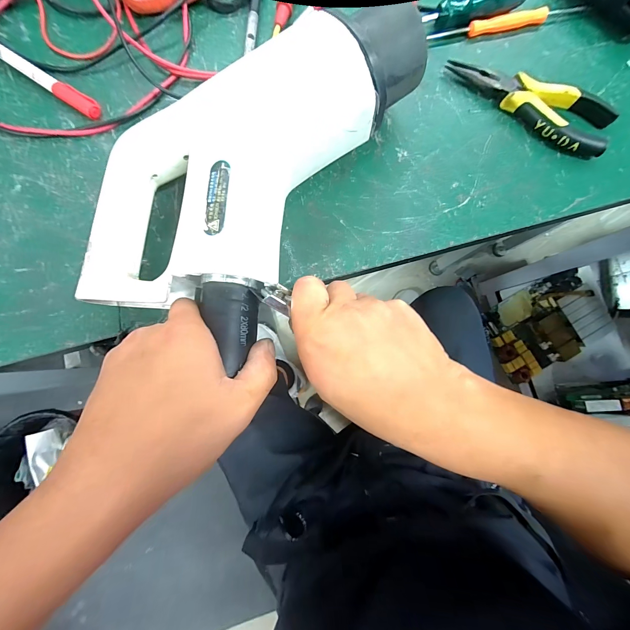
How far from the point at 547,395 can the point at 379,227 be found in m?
0.880

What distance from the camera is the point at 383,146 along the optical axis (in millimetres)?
257

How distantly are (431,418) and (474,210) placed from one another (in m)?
0.192

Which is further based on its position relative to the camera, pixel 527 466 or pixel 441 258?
pixel 441 258

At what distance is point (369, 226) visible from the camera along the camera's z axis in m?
0.246

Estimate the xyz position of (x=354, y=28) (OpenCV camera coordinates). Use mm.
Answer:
(25, -182, 179)

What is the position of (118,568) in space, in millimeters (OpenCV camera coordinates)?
(-651, 841, 972)

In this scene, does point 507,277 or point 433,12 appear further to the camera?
point 507,277

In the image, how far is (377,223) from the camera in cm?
24.7

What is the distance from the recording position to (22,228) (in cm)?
23.8

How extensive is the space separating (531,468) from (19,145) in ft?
1.460

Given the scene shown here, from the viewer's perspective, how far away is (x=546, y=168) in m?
0.259

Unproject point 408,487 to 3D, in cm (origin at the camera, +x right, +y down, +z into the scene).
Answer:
(12.4, 22.9, 38.6)

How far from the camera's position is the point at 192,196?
0.629 feet

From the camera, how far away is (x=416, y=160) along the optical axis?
0.842ft

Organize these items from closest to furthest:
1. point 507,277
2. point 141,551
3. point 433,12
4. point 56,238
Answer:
point 56,238, point 433,12, point 507,277, point 141,551

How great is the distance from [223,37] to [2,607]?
1.322 feet

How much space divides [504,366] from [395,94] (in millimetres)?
822

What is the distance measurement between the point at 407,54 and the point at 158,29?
0.787 ft

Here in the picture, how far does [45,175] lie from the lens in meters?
0.244

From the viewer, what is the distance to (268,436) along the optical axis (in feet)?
1.462

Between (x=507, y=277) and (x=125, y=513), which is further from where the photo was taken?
(x=507, y=277)

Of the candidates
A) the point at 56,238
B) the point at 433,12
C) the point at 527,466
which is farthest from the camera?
the point at 433,12
